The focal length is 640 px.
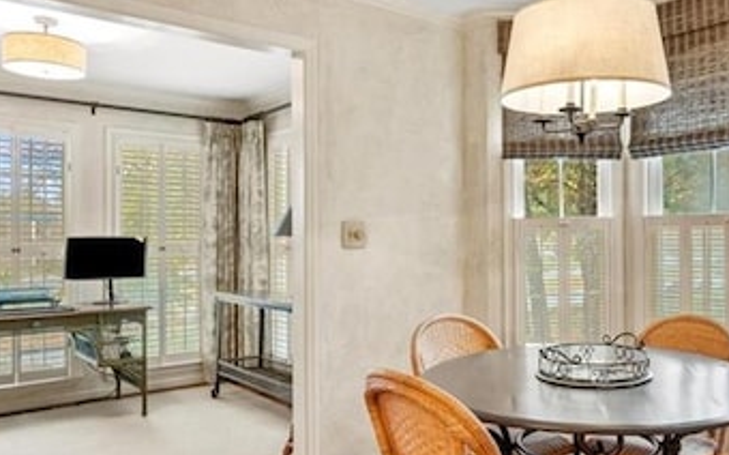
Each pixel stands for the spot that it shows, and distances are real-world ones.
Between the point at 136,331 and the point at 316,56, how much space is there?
10.7ft

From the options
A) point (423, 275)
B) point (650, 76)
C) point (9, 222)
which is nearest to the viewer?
point (650, 76)

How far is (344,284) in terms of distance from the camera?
3171mm

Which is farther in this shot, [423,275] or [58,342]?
[58,342]

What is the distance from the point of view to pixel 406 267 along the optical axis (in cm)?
338

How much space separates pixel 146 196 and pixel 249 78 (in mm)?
1371

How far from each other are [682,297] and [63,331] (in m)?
4.11

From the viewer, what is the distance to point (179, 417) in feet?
15.5

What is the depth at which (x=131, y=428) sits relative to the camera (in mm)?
4479

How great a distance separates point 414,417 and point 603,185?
7.31ft

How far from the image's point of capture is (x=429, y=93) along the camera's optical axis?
349 centimetres

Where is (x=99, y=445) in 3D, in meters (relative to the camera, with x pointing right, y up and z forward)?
(-1.61, -1.35, 4.12)

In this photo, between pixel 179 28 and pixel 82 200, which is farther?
pixel 82 200

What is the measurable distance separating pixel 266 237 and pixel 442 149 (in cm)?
253

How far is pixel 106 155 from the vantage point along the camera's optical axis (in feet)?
17.8

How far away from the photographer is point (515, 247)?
3454 millimetres

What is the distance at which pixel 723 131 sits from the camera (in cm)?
284

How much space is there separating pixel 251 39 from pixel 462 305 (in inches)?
69.5

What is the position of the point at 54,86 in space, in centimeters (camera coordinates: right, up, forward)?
(-230, 104, 520)

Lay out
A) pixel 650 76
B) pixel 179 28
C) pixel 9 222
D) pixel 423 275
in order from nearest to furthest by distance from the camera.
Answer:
1. pixel 650 76
2. pixel 179 28
3. pixel 423 275
4. pixel 9 222

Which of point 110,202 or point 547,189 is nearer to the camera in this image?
point 547,189

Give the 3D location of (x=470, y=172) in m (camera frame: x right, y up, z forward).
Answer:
(0.61, 0.30, 3.57)

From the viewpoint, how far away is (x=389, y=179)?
333 centimetres
